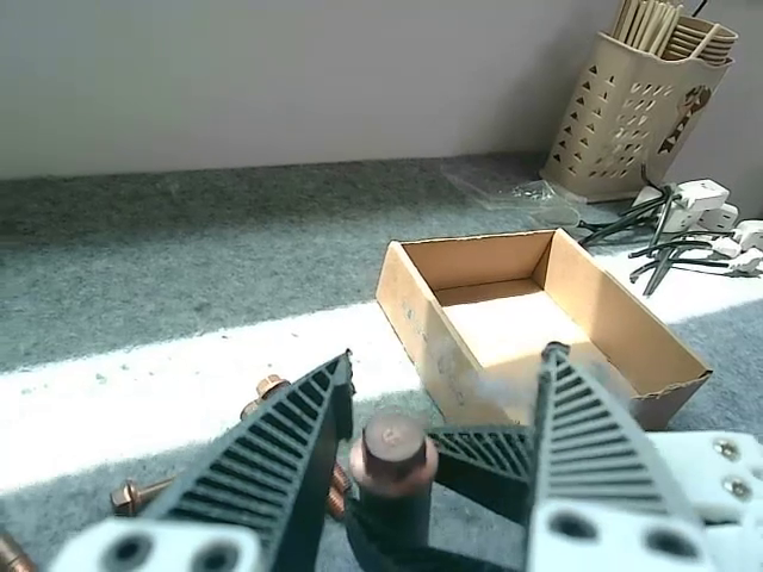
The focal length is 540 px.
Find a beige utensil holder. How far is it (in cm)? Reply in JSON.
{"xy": [632, 101], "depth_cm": 51.2}
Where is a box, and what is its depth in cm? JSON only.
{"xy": [597, 304], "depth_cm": 38.9}
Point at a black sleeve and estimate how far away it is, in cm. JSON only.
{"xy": [392, 516], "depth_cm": 12.5}
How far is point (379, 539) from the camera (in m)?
0.122
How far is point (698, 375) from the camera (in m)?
0.326
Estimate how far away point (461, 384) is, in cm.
29.2
